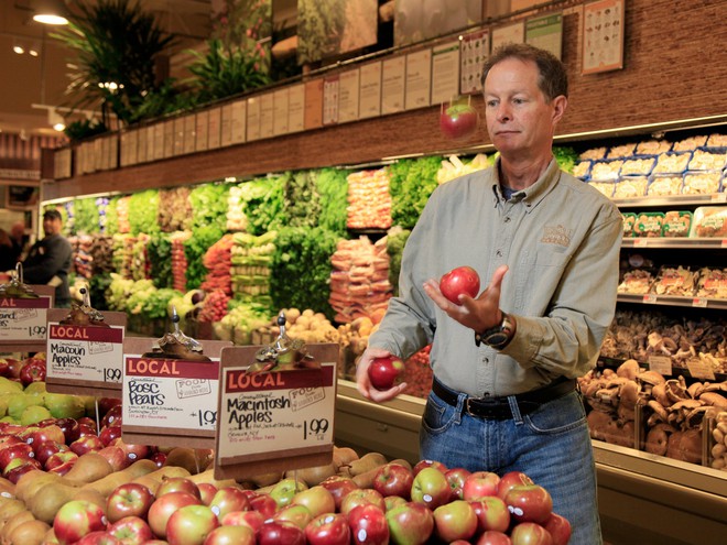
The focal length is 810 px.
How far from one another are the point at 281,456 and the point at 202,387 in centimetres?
36

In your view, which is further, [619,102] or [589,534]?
[619,102]

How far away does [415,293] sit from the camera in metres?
2.41

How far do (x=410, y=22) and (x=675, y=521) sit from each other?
3416mm

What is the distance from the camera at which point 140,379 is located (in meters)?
2.09

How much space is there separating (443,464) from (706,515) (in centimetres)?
139

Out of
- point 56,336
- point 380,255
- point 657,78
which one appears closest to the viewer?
point 56,336

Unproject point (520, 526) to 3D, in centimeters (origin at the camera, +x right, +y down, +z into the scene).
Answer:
(32, 52, 164)

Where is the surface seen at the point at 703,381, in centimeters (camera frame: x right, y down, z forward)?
(167, 54, 398)

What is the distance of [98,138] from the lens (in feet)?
32.8

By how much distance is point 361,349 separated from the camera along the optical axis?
4.83m

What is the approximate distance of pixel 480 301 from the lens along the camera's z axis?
5.52 feet

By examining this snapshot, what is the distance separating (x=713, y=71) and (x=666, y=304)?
121 cm

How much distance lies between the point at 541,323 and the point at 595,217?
0.41m

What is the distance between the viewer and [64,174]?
1109 centimetres

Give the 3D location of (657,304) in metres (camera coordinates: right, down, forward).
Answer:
(1.57, 0.17, 4.32)

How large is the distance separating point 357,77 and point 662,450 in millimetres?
3239

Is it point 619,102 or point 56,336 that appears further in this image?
point 619,102

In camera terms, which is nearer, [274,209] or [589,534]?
[589,534]

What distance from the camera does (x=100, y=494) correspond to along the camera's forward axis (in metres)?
1.85

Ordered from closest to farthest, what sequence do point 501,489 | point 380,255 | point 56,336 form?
point 501,489
point 56,336
point 380,255

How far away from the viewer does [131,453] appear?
7.38ft

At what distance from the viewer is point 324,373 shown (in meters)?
1.91
